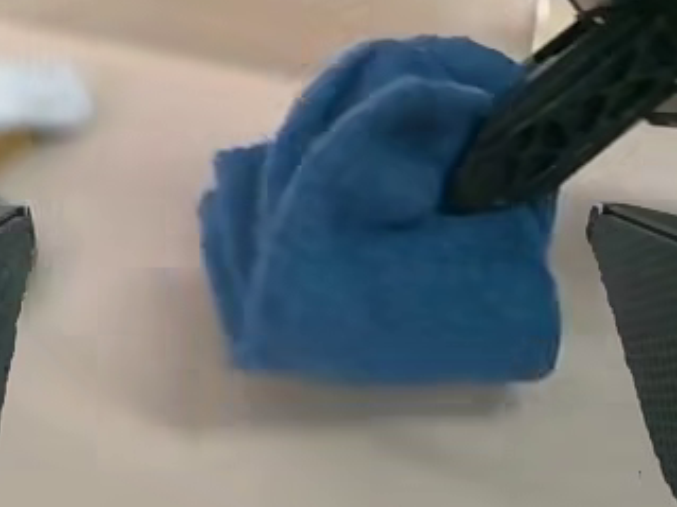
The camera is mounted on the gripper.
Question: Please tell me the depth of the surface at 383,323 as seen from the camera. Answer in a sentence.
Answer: The surface at 383,323 has a depth from the camera of 19.9 centimetres.

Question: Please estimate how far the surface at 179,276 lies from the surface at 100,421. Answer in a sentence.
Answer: The 3D distance between the surface at 179,276 and the surface at 100,421 comes to 6.2 centimetres.

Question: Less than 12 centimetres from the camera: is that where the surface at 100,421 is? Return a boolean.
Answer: false

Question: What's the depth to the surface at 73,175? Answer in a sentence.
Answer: The range from the camera to the surface at 73,175 is 28.8 centimetres.

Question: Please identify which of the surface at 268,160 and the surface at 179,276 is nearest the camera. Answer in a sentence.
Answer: Comparing how far the surface at 268,160 and the surface at 179,276 are from the camera, the nearer is the surface at 268,160.

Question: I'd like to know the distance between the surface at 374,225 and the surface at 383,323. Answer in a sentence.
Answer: The distance from the surface at 374,225 to the surface at 383,323 is 2.3 centimetres.

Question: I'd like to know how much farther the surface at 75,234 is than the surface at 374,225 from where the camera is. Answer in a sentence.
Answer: The difference in camera distance, the surface at 75,234 minus the surface at 374,225, is 5.3 centimetres.

